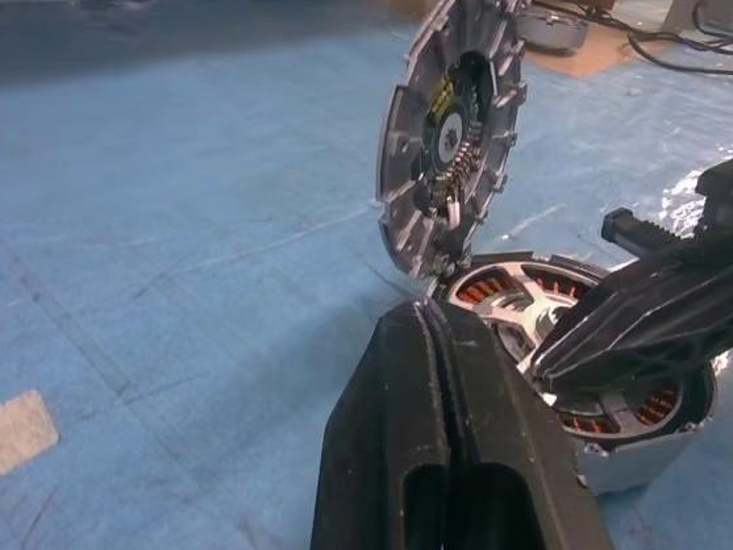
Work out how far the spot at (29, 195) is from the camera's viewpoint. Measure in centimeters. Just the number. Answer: 26.3
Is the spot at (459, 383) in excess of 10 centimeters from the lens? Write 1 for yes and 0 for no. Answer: 0
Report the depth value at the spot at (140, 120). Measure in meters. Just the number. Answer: 0.348
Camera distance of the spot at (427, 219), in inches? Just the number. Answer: 6.7
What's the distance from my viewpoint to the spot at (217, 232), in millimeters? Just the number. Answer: 251
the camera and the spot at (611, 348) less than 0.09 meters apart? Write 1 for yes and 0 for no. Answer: 0
